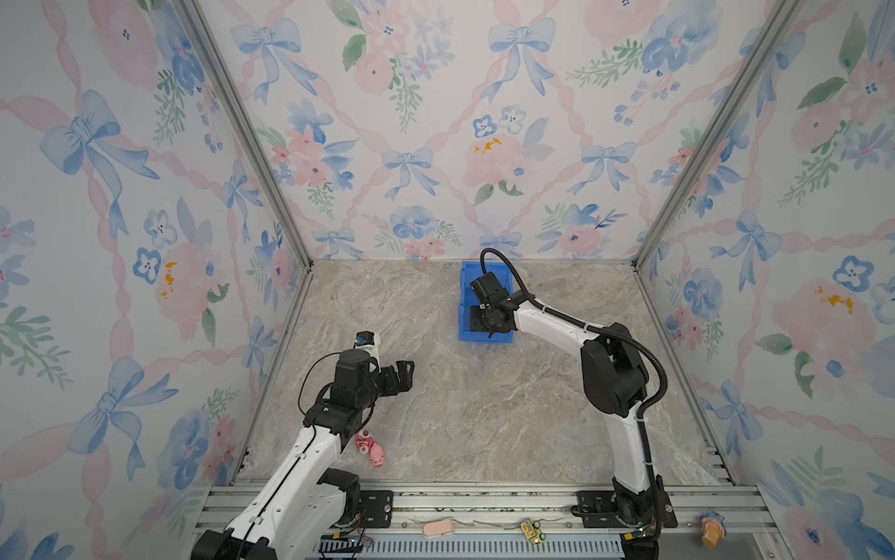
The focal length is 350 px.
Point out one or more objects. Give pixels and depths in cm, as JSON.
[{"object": "white blue bottle", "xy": [366, 340], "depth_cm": 74.2}, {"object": "pink eraser block", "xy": [435, 528], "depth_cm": 71.4}, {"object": "pink toy shoe", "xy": [363, 441], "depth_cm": 80.6}, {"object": "aluminium base rail frame", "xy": [432, 521], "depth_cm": 73.0}, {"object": "orange blue toy figure", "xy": [713, 525], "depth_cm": 71.1}, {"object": "green yellow small toy", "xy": [531, 529], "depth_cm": 71.1}]
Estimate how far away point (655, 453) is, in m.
0.833
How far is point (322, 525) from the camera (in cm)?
58.3
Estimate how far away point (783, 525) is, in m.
0.728
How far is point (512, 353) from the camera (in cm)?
100.6
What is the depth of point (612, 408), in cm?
55.6
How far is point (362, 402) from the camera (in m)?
0.667
